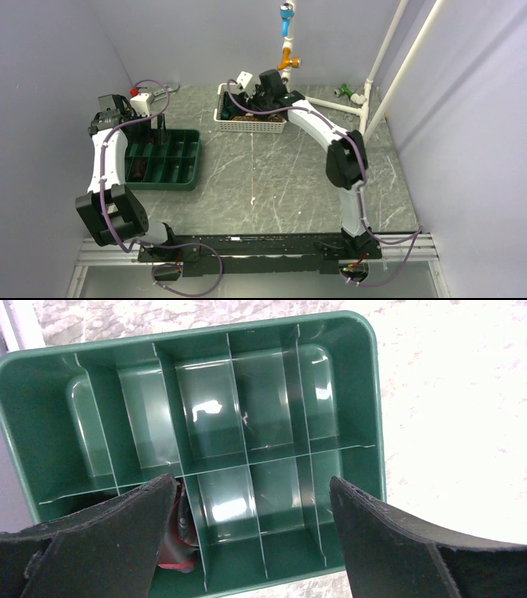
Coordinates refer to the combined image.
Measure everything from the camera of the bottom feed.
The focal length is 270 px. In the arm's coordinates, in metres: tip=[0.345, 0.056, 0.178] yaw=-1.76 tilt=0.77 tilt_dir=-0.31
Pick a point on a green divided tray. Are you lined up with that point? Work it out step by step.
Green divided tray: pixel (367, 393)
Spot straight below the gripper: (241, 448)
Offset right in the picture ~ 0.112 m
Offset up in the picture ~ 0.058 m
Picture right, in the arm's axes = (cos(yaw), sin(yaw)) = (cos(-1.76), sin(-1.76)) = (-0.188, -0.982)
Picture up, in the arm's axes = (-sin(yaw), cos(yaw)) = (0.982, -0.188)
Move = offset right * picture right + offset up * picture up = 0.112 * (-0.188, -0.982) + 0.058 * (0.982, -0.188) = (0.036, -0.121) m
Goal = tip + move = (0.345, 0.056) + (0.036, -0.121) = (0.381, -0.065) m
Length of the move = sqrt(0.036**2 + (-0.121)**2) = 0.126 m
Lined up (within 0.02 m)? 0.126 >= 0.02, so no
